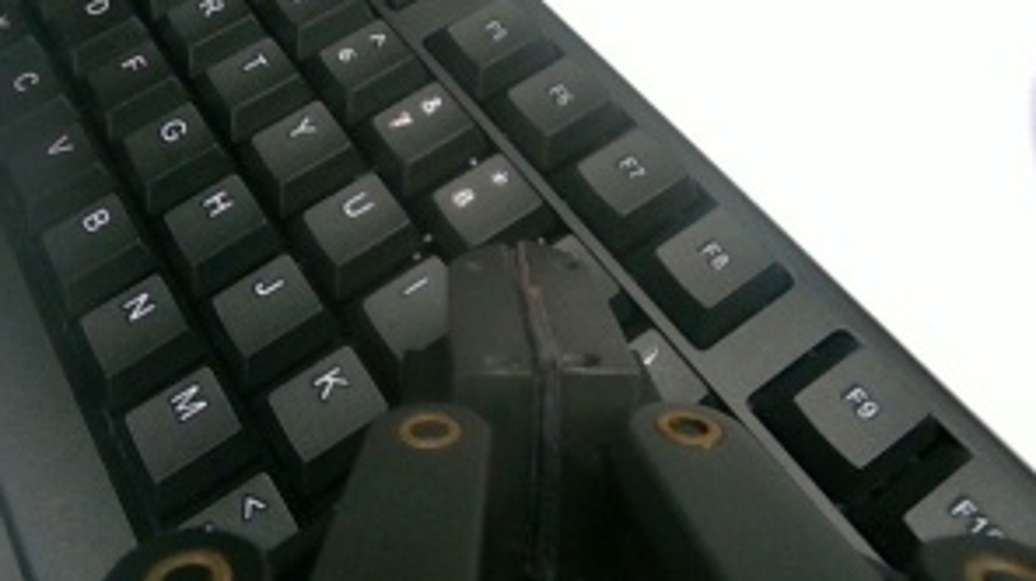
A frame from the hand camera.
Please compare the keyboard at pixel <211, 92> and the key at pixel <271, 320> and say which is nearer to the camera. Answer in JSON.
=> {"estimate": "key"}
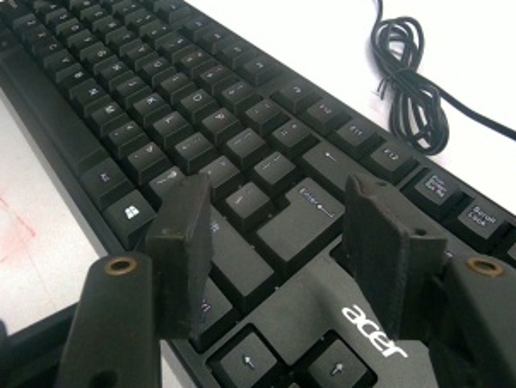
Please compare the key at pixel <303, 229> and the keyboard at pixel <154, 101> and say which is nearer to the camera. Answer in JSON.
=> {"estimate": "key"}
